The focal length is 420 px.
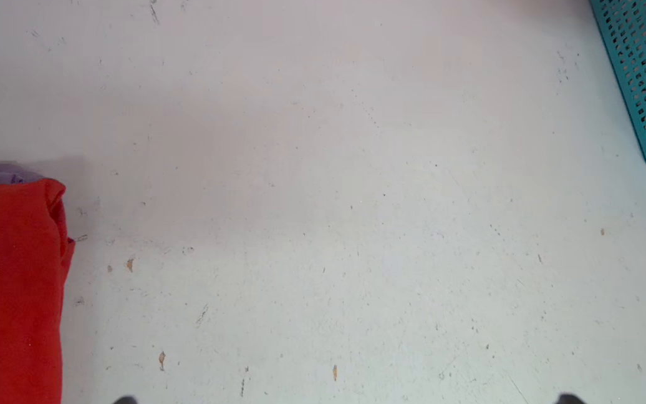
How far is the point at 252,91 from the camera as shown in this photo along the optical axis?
14.45 inches

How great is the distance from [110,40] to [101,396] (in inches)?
9.58

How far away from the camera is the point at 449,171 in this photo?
0.42m

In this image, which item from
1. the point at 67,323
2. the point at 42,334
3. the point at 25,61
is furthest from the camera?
the point at 25,61

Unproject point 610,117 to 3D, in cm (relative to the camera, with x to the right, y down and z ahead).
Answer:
(38.5, -10.6, 53.5)

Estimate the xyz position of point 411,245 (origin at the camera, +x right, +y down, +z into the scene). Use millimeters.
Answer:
(81, 35, 376)

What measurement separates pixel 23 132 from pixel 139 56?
3.82 inches

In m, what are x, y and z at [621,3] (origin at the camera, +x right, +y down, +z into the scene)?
(0.414, -0.257, 0.545)

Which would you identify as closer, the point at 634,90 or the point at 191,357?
the point at 191,357

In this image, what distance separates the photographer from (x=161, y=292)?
0.30 m

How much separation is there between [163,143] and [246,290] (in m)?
0.12

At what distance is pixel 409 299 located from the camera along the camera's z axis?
360 millimetres

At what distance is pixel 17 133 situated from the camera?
0.30 metres

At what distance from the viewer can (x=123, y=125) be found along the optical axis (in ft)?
1.06

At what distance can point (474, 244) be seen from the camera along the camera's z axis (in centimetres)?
40.0

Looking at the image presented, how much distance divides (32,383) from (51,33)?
237 millimetres

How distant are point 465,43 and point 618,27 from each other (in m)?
0.26

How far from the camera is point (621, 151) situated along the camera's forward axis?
0.52 m

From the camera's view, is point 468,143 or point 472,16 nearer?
point 468,143

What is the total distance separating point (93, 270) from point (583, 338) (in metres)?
0.44

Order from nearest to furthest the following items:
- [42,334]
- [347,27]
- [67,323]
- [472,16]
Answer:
[42,334] → [67,323] → [347,27] → [472,16]

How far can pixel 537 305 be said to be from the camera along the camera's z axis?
40.4cm

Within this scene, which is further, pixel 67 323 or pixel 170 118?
pixel 170 118
